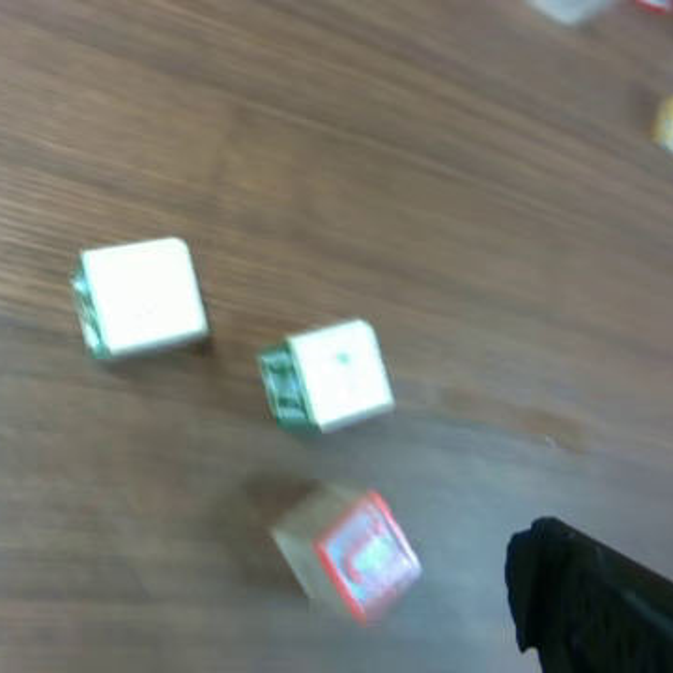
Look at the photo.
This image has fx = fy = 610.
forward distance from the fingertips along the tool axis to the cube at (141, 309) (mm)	90
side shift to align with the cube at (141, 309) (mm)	30 left
